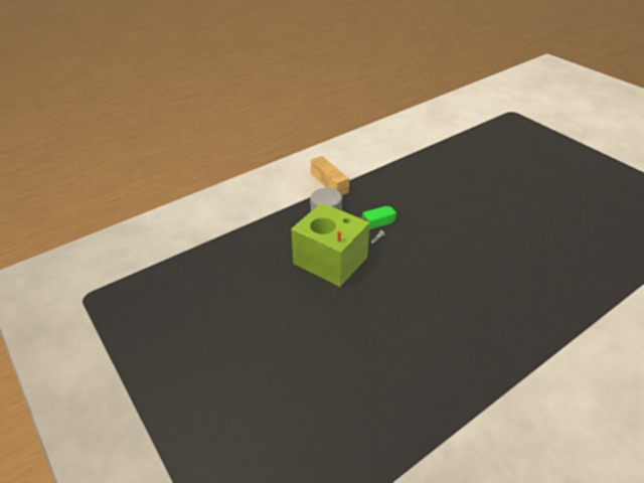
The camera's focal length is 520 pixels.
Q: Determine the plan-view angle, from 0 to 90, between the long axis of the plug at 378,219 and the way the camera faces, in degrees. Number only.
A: 67
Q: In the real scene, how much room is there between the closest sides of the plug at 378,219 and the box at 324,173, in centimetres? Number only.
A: 5.5
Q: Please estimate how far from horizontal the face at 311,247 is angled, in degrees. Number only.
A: 90
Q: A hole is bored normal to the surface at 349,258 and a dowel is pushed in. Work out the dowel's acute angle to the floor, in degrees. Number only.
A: 0
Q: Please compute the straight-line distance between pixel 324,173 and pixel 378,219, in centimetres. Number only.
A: 10.3
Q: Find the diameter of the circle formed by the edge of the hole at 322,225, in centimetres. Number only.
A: 2.7
